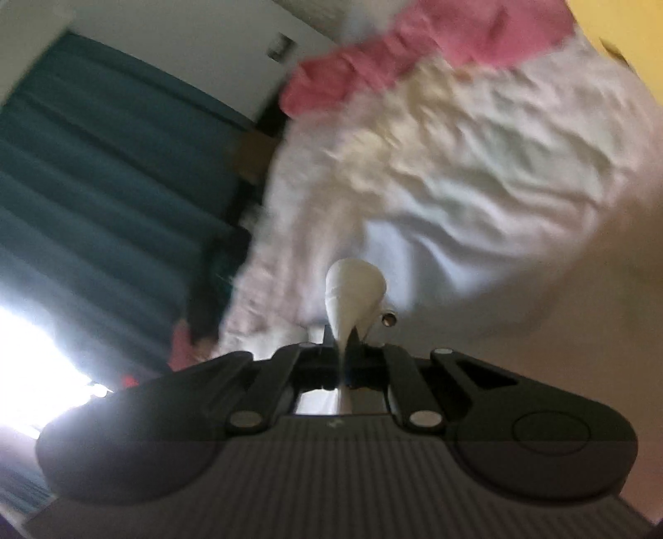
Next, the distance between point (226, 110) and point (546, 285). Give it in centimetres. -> Around 215.3 centimetres, point to point.
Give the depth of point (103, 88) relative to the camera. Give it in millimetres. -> Somewhere near 1353 millimetres.
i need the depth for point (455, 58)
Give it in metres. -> Roughly 0.355 metres from the viewpoint.
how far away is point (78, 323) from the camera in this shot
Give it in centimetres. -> Roughly 122.7 centimetres.
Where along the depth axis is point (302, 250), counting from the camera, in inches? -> Close to 19.3 inches.
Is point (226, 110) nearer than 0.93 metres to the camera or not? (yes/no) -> No
